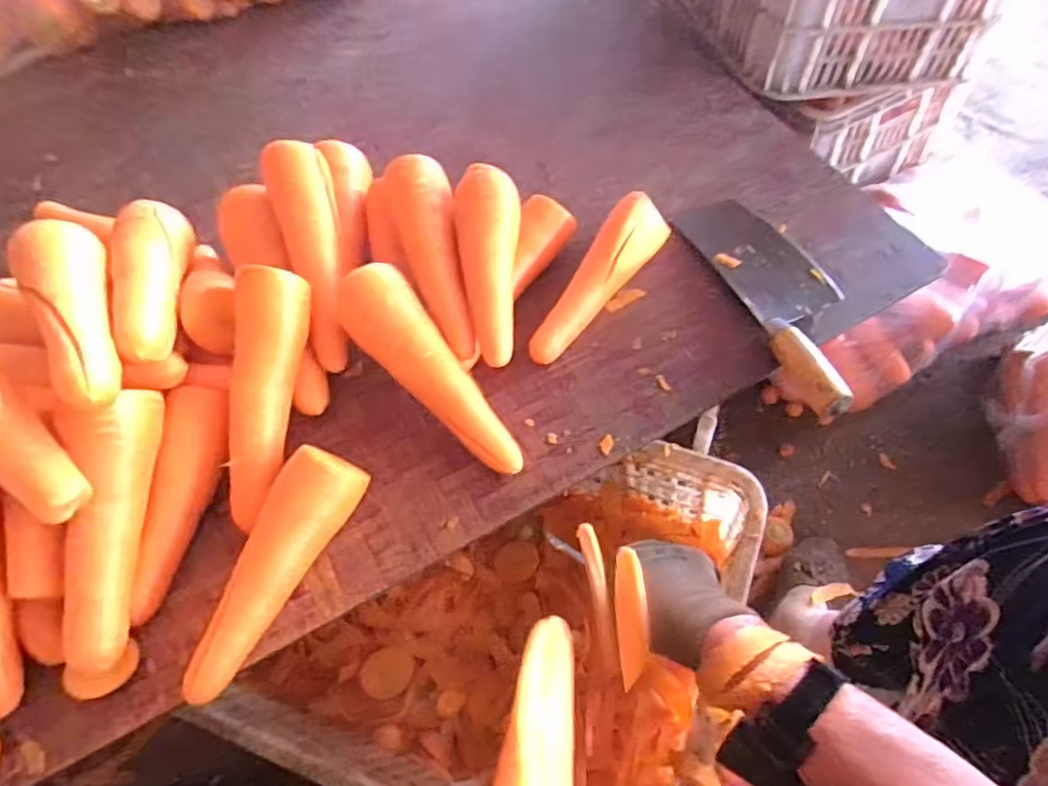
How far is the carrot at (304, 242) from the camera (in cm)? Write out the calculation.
Edge pixels: (278, 140), (346, 366)
Actual size ~ 20.7 cm
Size in pixels = sqrt((346 - 278)**2 + (366 - 140)**2) = 236 px
Focal length ~ 600 px
Depth = focal length * actual size / size in pixels = 600 * 20.7 / 236 = 52.6 cm
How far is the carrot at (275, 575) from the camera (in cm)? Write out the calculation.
Edge pixels: (351, 463), (182, 699)
Actual size ~ 21.1 cm
Size in pixels = sqrt((351 - 182)**2 + (699 - 463)**2) = 290 px
Depth = focal length * actual size / size in pixels = 600 * 21.1 / 290 = 43.7 cm
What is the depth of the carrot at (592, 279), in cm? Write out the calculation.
Edge pixels: (657, 208), (528, 347)
Actual size ~ 17.2 cm
Size in pixels = sqrt((657 - 528)**2 + (347 - 208)**2) = 190 px
Depth = focal length * actual size / size in pixels = 600 * 17.2 / 190 = 54.3 cm
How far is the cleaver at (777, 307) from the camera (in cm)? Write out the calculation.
Edge pixels: (707, 204), (849, 407)
Actual size ~ 22.7 cm
Size in pixels = sqrt((849 - 707)**2 + (407 - 204)**2) = 248 px
Depth = focal length * actual size / size in pixels = 600 * 22.7 / 248 = 54.9 cm
